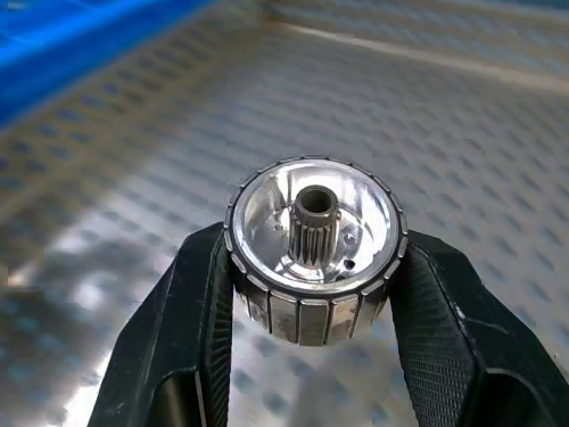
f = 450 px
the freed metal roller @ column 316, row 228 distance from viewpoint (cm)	8.4
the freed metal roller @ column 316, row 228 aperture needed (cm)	3.3
